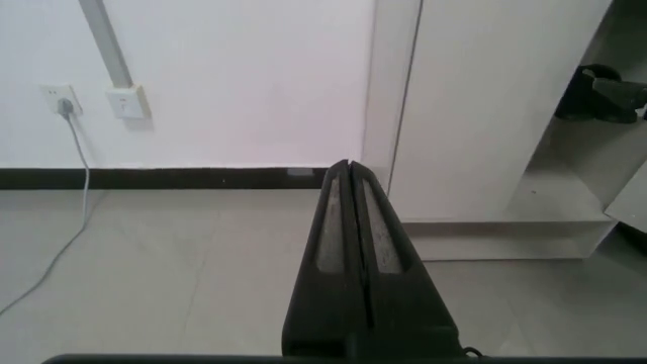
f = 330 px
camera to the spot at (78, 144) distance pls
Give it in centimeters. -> approximately 70.8 cm
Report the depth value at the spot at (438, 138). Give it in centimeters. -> approximately 48.2 cm
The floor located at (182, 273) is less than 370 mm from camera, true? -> no
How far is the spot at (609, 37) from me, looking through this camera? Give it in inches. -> approximately 23.2 in
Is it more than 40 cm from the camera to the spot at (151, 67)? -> yes
